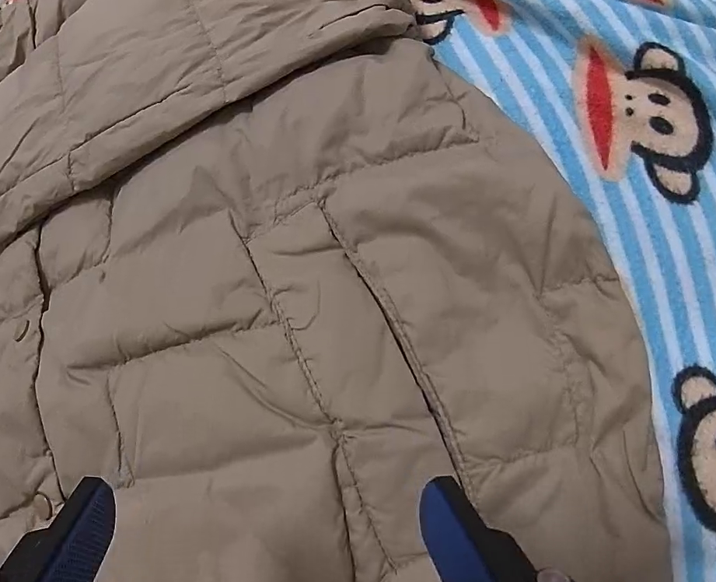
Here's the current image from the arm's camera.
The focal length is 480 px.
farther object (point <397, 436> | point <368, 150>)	Point <368, 150>.
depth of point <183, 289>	20.0 centimeters.
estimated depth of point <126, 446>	18.7 centimeters.
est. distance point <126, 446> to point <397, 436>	12.2 centimeters.
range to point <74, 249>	23.6 centimeters.
